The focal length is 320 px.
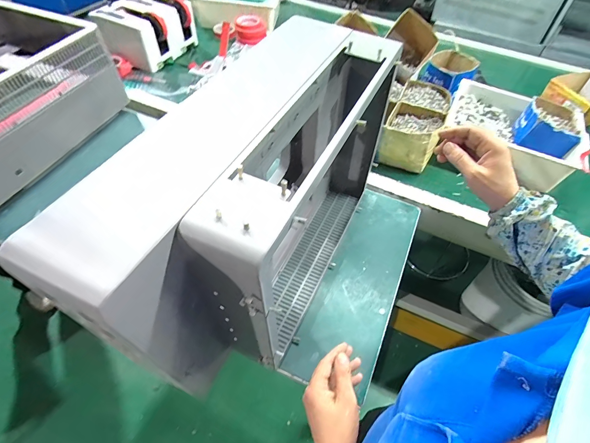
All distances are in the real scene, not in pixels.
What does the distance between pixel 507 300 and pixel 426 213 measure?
577 millimetres

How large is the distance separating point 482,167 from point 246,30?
3.607 feet

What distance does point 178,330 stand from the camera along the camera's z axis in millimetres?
381

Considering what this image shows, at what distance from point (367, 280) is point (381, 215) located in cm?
18.5

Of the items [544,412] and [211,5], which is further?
[211,5]

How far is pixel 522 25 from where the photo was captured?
1.395 meters

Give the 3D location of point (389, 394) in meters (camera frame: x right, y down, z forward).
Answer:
(0.355, 0.644, 1.162)

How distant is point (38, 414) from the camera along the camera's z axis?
1.132m

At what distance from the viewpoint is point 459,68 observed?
112.2 cm

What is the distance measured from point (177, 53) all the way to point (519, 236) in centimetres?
120.4

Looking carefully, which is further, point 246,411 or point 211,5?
point 211,5

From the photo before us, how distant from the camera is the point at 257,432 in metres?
1.104

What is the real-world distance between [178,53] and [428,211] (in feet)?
3.281

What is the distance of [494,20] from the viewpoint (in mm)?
1358

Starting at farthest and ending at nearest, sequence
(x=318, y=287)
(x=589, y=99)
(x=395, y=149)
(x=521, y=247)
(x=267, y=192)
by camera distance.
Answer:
1. (x=589, y=99)
2. (x=395, y=149)
3. (x=318, y=287)
4. (x=521, y=247)
5. (x=267, y=192)

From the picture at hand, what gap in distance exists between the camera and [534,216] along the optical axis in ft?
1.222

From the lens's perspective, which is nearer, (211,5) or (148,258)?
(148,258)

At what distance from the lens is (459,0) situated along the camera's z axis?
55.96 inches

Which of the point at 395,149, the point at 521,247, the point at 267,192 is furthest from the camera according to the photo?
the point at 395,149

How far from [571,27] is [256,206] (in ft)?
6.183

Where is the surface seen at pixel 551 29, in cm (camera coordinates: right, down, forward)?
(117.1, -87.0, 144.1)

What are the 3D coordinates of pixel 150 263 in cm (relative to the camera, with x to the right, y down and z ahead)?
(-12.9, 3.9, 30.1)

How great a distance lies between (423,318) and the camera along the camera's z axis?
1.319m
